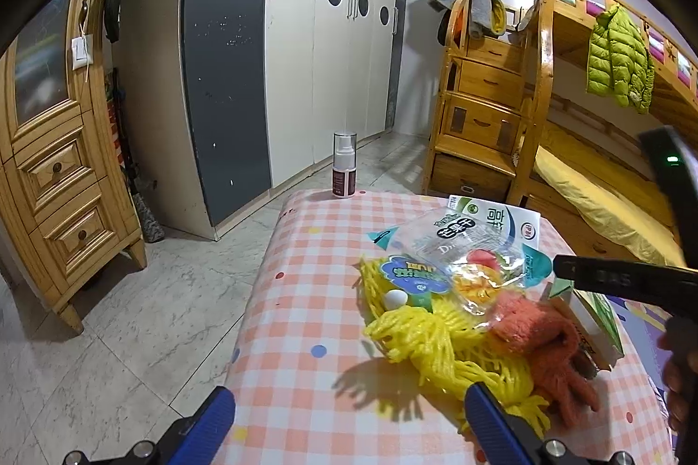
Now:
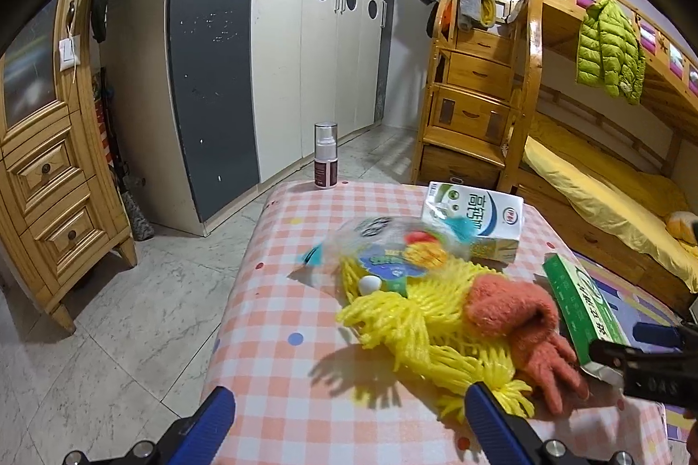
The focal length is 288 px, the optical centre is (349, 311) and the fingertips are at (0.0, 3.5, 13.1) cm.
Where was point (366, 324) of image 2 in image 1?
[393, 339]
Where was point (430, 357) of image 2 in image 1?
[454, 371]
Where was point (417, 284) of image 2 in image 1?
[441, 299]
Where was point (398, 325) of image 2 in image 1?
[426, 340]
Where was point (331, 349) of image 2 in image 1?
[354, 362]
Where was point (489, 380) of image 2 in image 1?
[509, 395]
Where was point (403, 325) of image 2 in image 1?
[431, 340]
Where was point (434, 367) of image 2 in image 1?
[458, 381]
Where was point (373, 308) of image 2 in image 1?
[402, 323]
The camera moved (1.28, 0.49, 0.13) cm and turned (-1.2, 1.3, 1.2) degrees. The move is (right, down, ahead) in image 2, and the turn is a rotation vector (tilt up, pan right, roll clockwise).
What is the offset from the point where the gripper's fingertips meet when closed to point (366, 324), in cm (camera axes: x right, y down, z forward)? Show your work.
In image 1: (393, 339)
Lens distortion: small
Corrected for the turn = (393, 339) rotated by (1.2, -1.3, -1.2) degrees = (387, 332)
Parallax in x = 387 − 366 = 21 px
Pixels from centre = 387 − 349 = 38 px
Depth = (focal length × move right − pixels from centre × move ahead) ÷ parallax = (288 × 1.28 − 38 × 0.13) ÷ 21 = (368.64 − 4.94) ÷ 21 = 363.7 ÷ 21 = 17.3 cm
Right of the camera = (x − centre x) × depth ÷ focal length = (366 − 349) × 17.3 ÷ 288 = 1.0 cm
Down from the camera = (y − centre y) × depth ÷ focal length = (324 − 311) × 17.3 ÷ 288 = 0.8 cm
From the fingertips = (right, down, depth) − fingertips = (1.0, 0.8, 17.3) − (0.0, 3.5, 13.1) = (1.0, -2.7, 4.2) cm
Between the fingers? no
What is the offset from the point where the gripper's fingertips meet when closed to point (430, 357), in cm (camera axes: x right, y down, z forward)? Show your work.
In image 1: (454, 371)
Lens distortion: too large to triangulate
Estimated depth ≈ 17.6 cm
Right of the camera ≈ 5.2 cm
Down from the camera ≈ 2.9 cm
From the fingertips = (right, down, depth) − fingertips = (5.2, 2.9, 17.6) − (0.0, 3.5, 13.1) = (5.2, -0.6, 4.5) cm
Between the fingers? no
